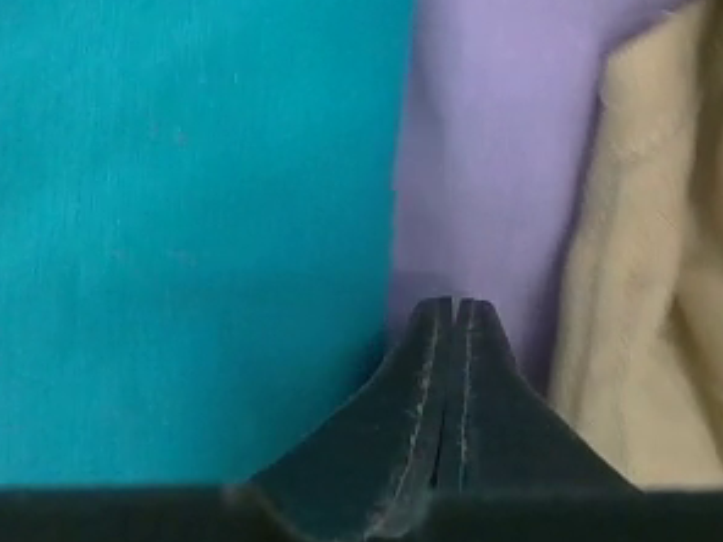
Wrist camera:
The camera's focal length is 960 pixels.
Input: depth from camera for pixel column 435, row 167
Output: It's 14.2 cm away.
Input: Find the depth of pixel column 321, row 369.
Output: Roughly 14.2 cm from the viewpoint.
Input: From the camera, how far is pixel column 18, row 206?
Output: Somewhere near 11.9 cm.
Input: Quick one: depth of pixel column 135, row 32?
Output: That's 11.9 cm.
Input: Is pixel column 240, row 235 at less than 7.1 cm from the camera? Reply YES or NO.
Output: NO.
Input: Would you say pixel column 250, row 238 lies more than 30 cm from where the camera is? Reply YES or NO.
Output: NO.
